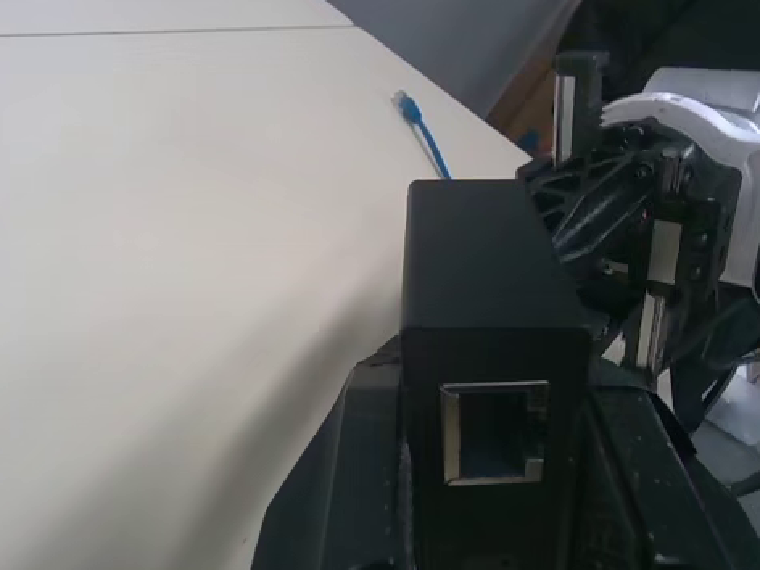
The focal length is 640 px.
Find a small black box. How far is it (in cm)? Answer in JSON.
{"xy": [487, 404], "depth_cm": 7.3}
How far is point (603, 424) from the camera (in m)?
0.07
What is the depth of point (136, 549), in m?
0.16
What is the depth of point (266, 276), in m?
0.27
